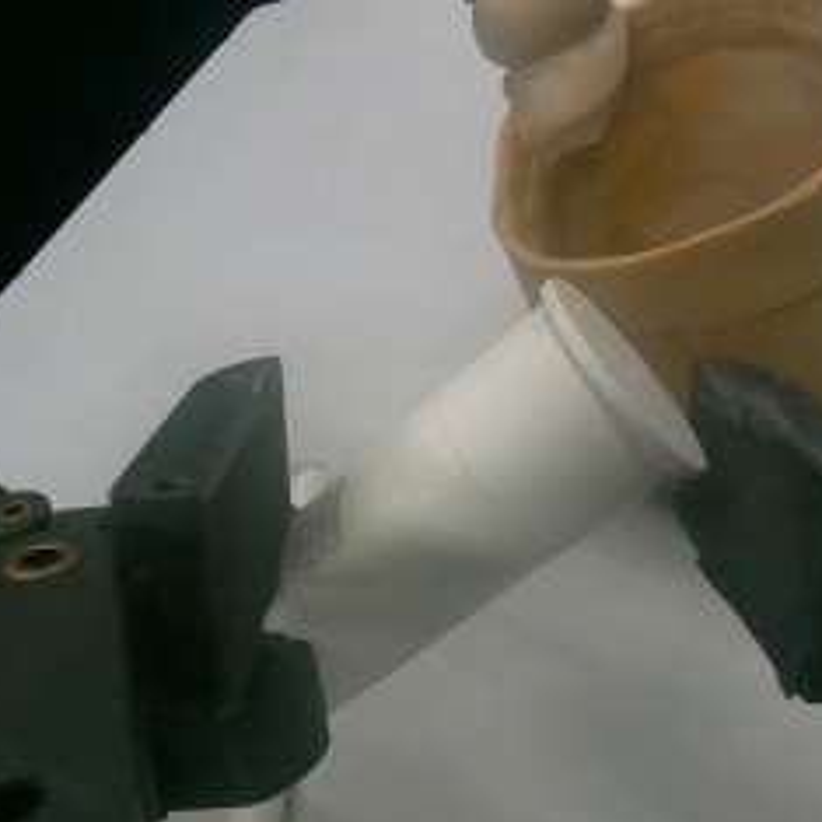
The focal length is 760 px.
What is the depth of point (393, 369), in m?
0.246
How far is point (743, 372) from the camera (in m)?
0.089
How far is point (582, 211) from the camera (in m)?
0.173
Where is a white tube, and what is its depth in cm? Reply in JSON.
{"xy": [550, 435], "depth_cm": 8.6}
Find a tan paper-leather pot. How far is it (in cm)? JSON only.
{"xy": [760, 176], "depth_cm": 18.1}
